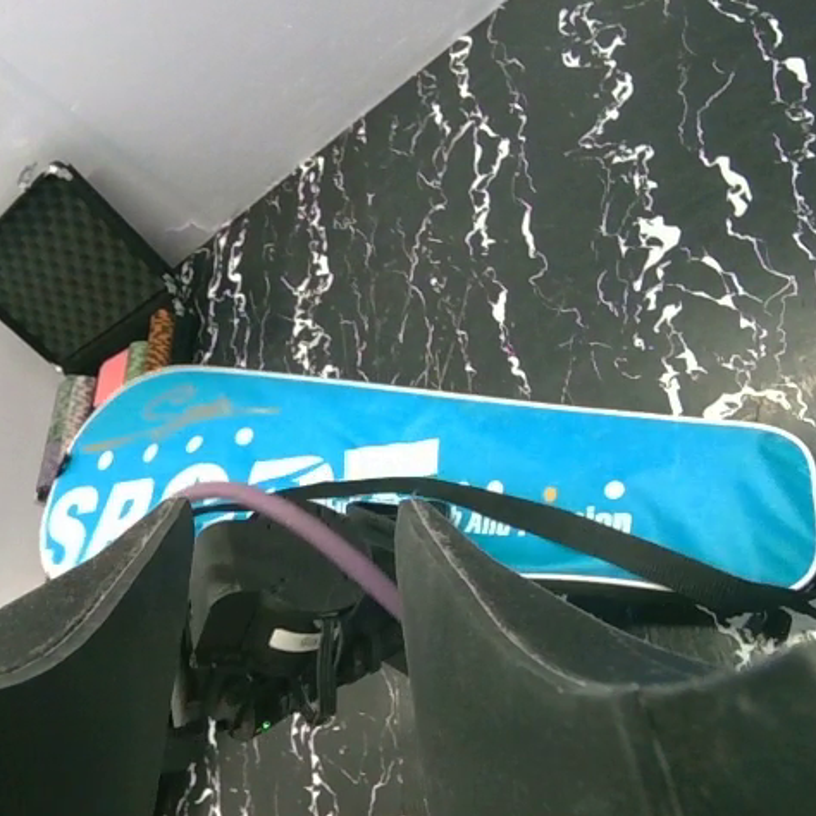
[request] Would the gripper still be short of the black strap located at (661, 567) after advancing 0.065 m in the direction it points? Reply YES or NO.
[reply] YES.
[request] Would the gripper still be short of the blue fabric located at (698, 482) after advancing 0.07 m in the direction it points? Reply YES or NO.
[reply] YES.
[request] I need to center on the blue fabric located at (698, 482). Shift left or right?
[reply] Right.
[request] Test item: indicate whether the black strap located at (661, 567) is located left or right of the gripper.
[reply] Right.
